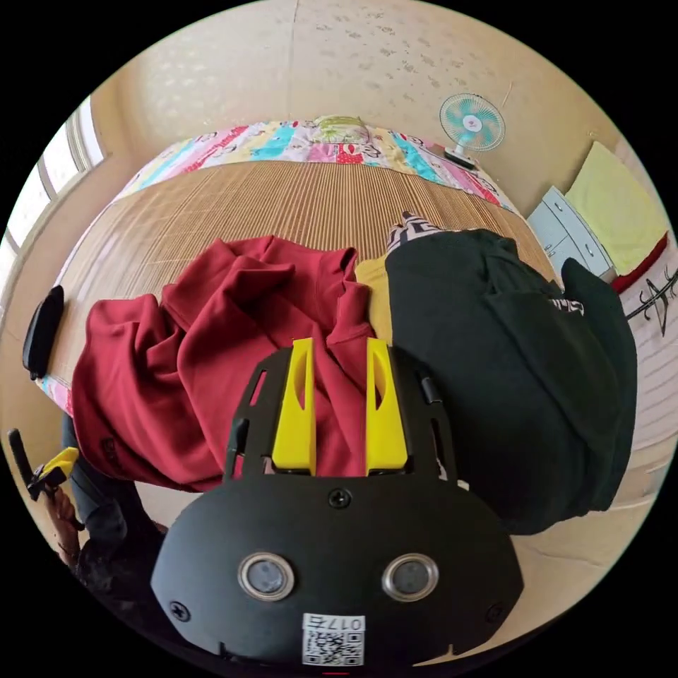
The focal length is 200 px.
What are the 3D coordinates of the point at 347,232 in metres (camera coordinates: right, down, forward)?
(0.020, -0.300, 0.473)

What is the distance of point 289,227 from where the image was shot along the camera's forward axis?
461 mm

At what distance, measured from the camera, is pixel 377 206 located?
1.746 ft

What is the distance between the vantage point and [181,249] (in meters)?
0.403

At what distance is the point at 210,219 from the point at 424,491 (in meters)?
0.715

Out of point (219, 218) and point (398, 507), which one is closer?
point (398, 507)

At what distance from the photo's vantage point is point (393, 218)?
522 millimetres

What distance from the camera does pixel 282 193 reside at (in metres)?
0.518

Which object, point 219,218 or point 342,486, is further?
point 219,218

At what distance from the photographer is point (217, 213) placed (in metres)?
0.458

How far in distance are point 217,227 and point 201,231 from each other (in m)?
0.052

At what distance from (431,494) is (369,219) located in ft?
2.008

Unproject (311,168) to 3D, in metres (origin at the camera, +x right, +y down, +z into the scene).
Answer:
(-0.115, -0.700, 0.593)

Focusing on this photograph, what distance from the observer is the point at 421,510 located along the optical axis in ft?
0.133

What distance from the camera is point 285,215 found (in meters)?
0.479

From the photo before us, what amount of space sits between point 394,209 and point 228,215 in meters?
0.515

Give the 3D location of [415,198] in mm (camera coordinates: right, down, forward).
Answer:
(277, -542, 583)

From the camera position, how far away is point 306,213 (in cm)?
48.8

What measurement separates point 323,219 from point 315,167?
1.241ft

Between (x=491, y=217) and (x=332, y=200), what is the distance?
2.486 feet
